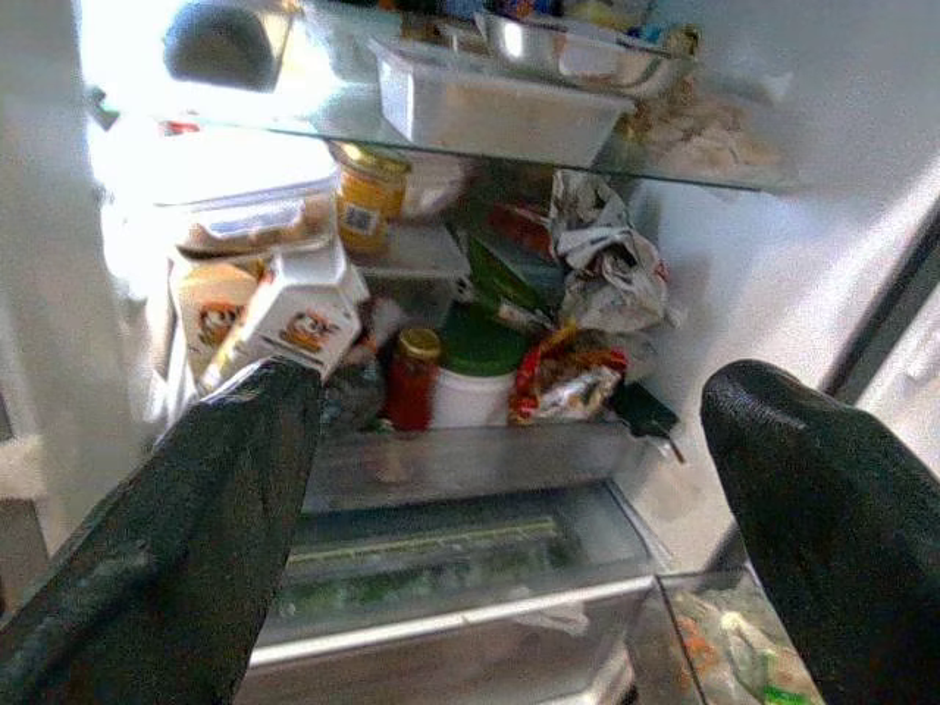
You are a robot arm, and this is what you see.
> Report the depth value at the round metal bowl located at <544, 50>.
0.366 meters
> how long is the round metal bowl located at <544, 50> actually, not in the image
0.131 meters
